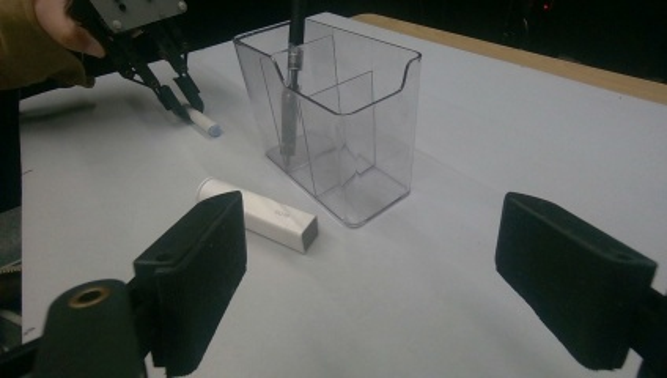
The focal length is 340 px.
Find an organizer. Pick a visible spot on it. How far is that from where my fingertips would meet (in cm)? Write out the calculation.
Where the fingertips would meet: pixel (360, 215), depth ~ 11.2 cm
Organizer: pixel (346, 134), depth ~ 18.0 cm
Ahead = object depth - fingertip depth = 18.0 - 11.2 = 6.8 cm
Right of the fingertips ~ -0.2 cm
Down from the fingertips ~ -3.7 cm
Total distance = sqrt(ahead**2 + right**2 + down**2) = sqrt(6.8**2 + (-0.2)**2 + (-3.7)**2) = 7.7 cm
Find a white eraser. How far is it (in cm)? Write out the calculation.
Position in the image: (260, 216)
Opposite edges: (250, 230), (264, 195)
Size in the image = sqrt((264 - 250)**2 + (230 - 195)**2) = 38 px
Actual size ~ 2.5 cm
Depth = focal length * actual size / size in the image = 340 * 2.5 / 38 = 22.4 cm
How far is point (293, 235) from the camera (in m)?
0.208
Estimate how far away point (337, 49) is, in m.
0.245
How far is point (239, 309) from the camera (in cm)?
19.2
